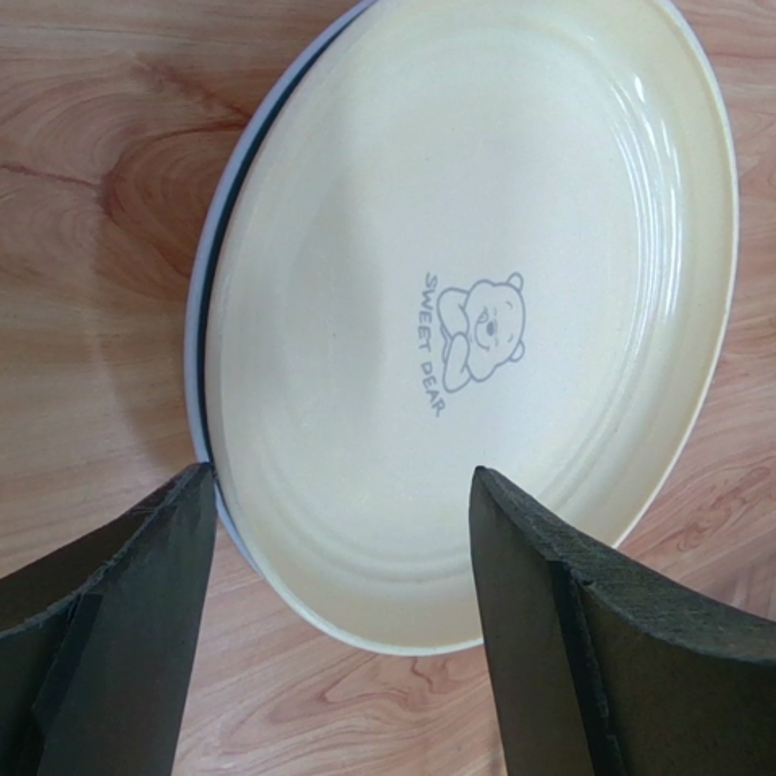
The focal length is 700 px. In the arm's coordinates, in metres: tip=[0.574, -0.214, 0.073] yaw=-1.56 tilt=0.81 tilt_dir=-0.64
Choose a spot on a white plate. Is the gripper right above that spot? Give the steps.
White plate: at (468, 306)
Where the gripper would land: (265, 433)
Gap right in the picture ≈ 0.071 m
Gap up in the picture ≈ 0.027 m
Picture right, in the arm's axes = (cos(yaw), sin(yaw)) = (cos(-1.56), sin(-1.56)) = (0.011, -1.000)
Picture up, in the arm's axes = (-sin(yaw), cos(yaw)) = (1.000, 0.011)
Move = gap right × picture right + gap up × picture up = 0.071 × (0.011, -1.000) + 0.027 × (1.000, 0.011) = (0.028, -0.071) m
Goal = tip + move = (0.574, -0.214) + (0.028, -0.071) = (0.602, -0.285) m
Distance to move = √(0.028² + (-0.071)²) = 0.076 m
Lined up (within 0.02 m)? 0.076 ≥ 0.02, so no
